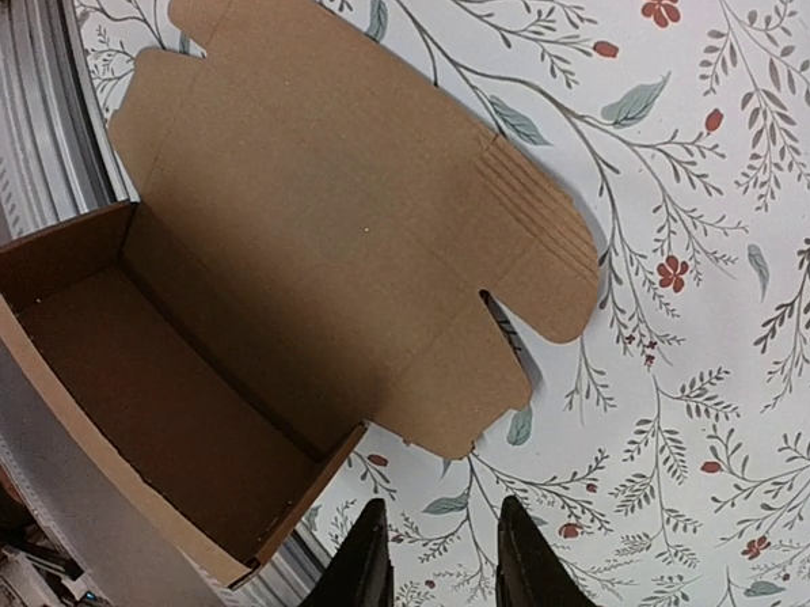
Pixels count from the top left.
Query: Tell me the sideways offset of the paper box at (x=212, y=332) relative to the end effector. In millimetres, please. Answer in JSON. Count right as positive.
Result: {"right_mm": -122}
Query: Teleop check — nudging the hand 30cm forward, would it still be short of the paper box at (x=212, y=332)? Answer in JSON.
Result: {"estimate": false}
